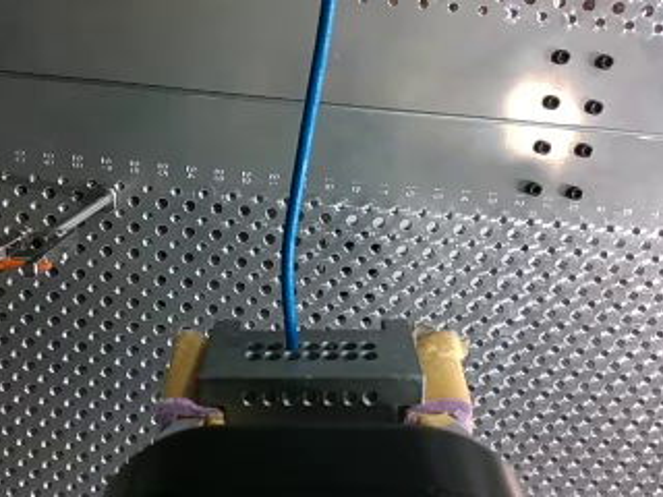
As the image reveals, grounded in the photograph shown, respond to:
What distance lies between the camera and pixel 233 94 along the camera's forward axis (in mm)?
432

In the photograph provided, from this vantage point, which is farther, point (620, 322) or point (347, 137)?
point (620, 322)

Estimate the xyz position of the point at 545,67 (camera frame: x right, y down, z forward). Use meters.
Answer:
(0.146, -0.123, 0.436)

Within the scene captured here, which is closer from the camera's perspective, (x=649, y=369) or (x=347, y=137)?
(x=347, y=137)

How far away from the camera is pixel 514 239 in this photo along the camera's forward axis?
47.1 centimetres

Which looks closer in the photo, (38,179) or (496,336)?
(38,179)

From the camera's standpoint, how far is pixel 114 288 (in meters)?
0.467

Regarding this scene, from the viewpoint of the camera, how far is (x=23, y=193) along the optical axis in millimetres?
446

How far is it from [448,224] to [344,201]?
79 mm

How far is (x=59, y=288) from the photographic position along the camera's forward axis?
0.464m

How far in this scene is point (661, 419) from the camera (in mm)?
520

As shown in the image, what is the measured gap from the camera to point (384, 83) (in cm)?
43.4

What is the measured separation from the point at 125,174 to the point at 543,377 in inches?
14.14

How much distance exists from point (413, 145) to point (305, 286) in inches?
5.15

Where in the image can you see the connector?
[313, 382]

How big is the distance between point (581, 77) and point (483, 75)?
6.7cm

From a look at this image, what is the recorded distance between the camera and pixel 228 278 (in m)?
0.470

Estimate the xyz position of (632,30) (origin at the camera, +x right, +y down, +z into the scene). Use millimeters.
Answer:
(202, -146, 432)

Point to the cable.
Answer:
(303, 156)
